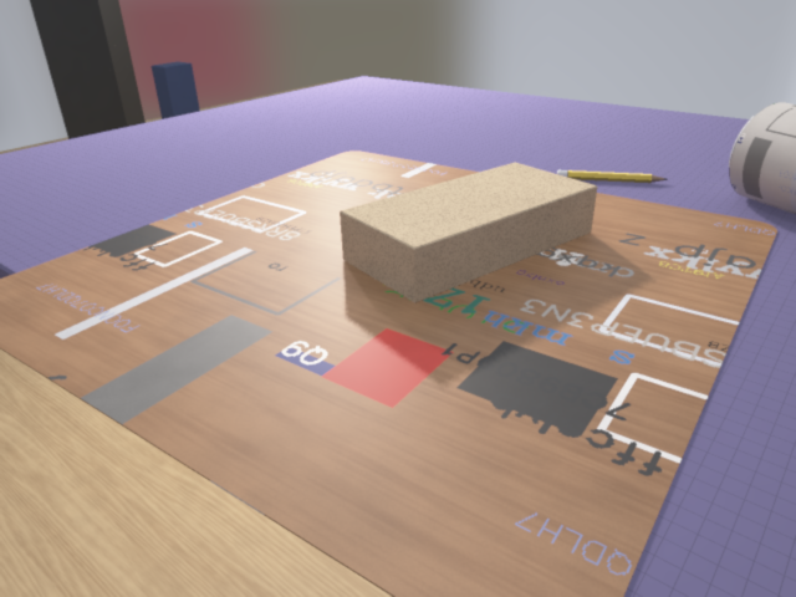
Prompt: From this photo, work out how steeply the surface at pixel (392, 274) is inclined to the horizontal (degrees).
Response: 90 deg.

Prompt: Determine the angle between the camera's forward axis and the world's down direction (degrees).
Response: 61 deg.

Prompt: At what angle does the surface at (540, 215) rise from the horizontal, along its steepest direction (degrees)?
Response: 90 deg.

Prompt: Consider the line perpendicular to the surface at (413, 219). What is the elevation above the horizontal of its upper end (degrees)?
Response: 90 deg.

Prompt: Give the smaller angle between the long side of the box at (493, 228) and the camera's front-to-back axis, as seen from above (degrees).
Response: 53 deg.

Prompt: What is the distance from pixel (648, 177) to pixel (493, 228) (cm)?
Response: 23.3cm.

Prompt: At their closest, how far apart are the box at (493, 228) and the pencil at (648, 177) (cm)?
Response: 8.1cm.

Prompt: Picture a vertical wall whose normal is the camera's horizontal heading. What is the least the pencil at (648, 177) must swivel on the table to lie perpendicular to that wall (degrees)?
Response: 76 deg.

